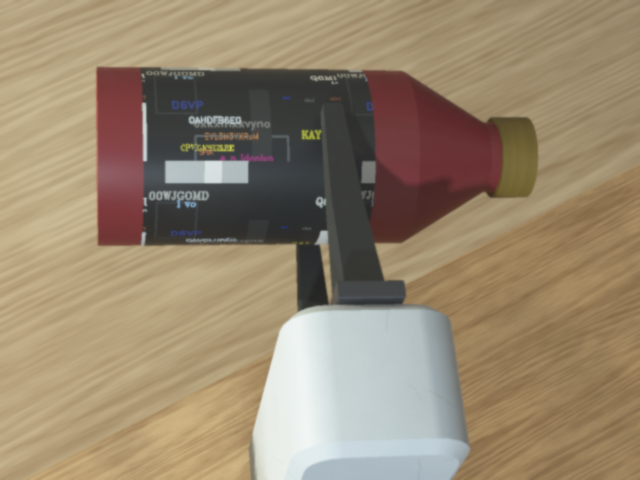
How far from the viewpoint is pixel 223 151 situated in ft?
1.524

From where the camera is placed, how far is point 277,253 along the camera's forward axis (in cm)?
175.0

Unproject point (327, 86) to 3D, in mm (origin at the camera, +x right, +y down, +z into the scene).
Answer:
(3, -53, 481)

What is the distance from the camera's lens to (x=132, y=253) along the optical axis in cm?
174.8

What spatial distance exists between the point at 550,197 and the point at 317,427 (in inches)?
56.76

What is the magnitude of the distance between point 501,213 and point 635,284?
92.4cm

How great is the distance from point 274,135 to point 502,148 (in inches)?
3.43

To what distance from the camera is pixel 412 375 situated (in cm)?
39.6

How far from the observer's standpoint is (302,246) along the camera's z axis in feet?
1.703

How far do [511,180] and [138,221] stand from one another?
0.445 feet

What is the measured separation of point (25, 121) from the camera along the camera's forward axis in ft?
6.052

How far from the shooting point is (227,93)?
47.2 cm

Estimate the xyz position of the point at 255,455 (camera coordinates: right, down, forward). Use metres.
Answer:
(-0.022, 0.074, 0.474)

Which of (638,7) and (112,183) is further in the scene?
(638,7)

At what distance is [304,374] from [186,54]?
1.544 m

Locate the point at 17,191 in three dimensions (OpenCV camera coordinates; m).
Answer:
(-0.392, -0.063, 1.792)

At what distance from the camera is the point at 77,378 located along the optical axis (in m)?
1.665

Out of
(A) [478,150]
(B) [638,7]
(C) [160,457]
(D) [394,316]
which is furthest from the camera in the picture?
(B) [638,7]

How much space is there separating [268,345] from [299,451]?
1.304 m

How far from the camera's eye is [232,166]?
46.5 cm

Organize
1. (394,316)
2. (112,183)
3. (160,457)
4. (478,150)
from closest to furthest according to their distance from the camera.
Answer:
(394,316)
(112,183)
(478,150)
(160,457)

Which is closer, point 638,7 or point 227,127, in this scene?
point 227,127
